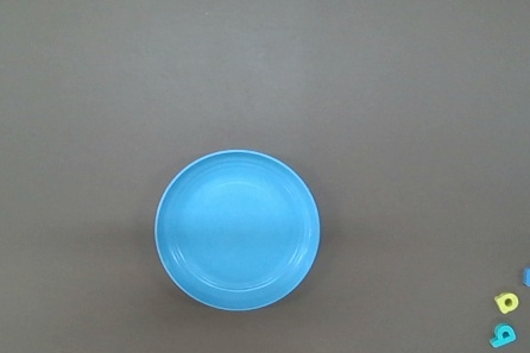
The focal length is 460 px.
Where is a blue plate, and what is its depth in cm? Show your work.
Pixel: (237, 226)
Endpoints: (155, 229), (319, 229)
Size in pixels = 319 - 155 = 164 px
Actual size ≈ 19.7 cm
Distance from the camera = focal length × actual size / size in pixels = 460 × 19.7 / 164 = 55.3 cm
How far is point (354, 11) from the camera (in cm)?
52.6
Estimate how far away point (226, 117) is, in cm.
54.9
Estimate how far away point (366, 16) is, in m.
0.527
